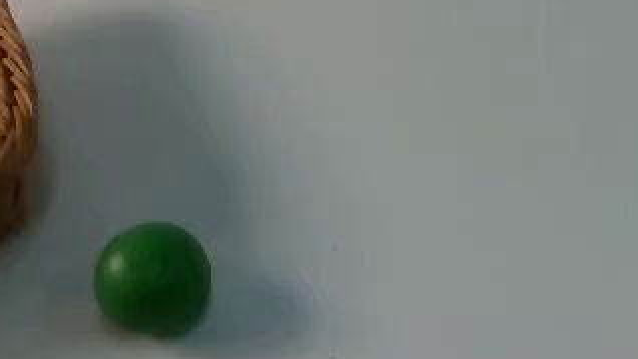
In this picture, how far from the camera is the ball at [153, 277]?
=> Approx. 18 inches
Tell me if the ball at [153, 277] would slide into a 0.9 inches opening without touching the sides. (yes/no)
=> No
